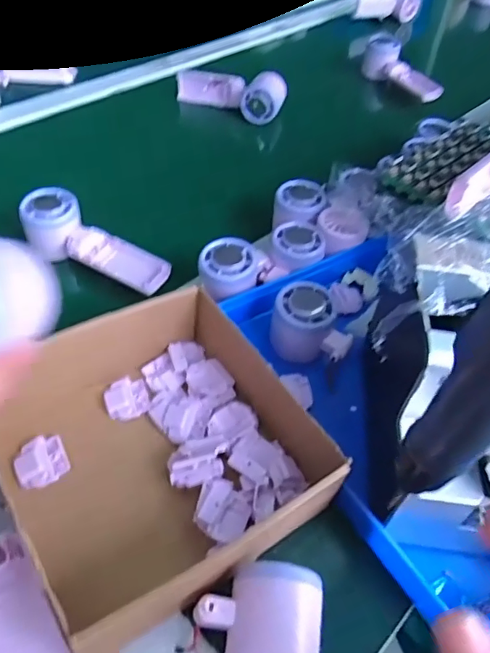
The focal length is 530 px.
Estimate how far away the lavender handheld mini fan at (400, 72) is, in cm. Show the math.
Edge pixels: (363, 53), (443, 88)
True size ≈ 14.7 cm
Size in the image = sqrt((443 - 363)^2 + (88 - 53)^2) = 87 px
Depth = focal length * true size / size in the image = 530 * 14.7 / 87 = 89.6 cm
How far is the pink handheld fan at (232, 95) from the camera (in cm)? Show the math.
Edge pixels: (177, 96), (286, 97)
True size ≈ 16.8 cm
Size in the image = sqrt((286 - 177)^2 + (97 - 96)^2) = 109 px
Depth = focal length * true size / size in the image = 530 * 16.8 / 109 = 81.7 cm
